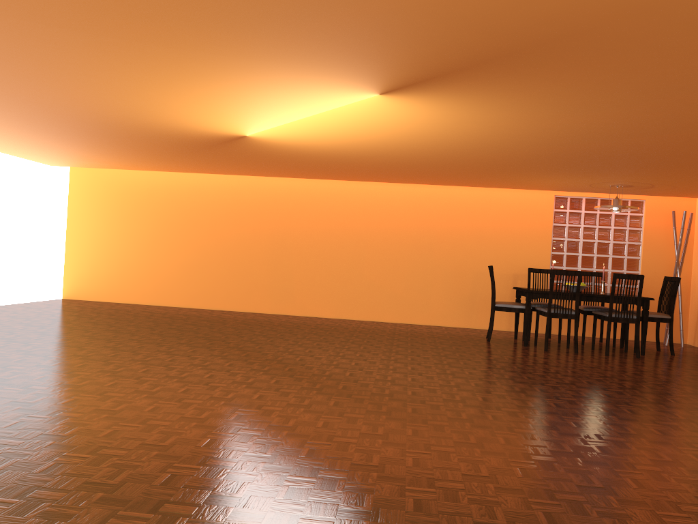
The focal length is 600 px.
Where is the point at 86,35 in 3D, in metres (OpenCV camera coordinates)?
(-1.18, -1.02, 2.72)

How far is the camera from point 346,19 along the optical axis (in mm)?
2351

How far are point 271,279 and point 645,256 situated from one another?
4649 mm

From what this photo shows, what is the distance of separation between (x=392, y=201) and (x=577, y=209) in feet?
7.47

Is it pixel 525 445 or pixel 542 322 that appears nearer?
pixel 525 445

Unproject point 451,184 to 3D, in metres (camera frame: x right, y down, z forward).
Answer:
(1.20, -0.90, 7.05)

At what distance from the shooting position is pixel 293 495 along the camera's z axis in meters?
1.99

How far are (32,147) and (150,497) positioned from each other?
5.40 meters

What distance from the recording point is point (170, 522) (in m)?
1.73

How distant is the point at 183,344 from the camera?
4.91m

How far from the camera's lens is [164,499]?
6.21 feet

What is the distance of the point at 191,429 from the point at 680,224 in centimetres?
674

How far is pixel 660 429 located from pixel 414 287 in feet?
15.1

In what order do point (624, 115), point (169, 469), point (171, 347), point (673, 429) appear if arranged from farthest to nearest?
point (171, 347)
point (624, 115)
point (673, 429)
point (169, 469)

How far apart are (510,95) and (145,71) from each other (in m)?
1.96

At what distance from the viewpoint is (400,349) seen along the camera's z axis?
5.39 m

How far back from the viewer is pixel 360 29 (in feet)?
8.03

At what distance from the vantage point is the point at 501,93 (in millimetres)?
3218

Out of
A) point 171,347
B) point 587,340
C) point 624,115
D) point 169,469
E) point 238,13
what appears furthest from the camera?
point 587,340

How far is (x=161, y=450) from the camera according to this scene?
2.34m

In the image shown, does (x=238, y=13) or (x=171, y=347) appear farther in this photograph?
(x=171, y=347)

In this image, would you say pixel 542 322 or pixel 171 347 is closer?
pixel 171 347

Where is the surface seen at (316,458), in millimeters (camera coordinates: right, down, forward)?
(-126, 767, 2359)
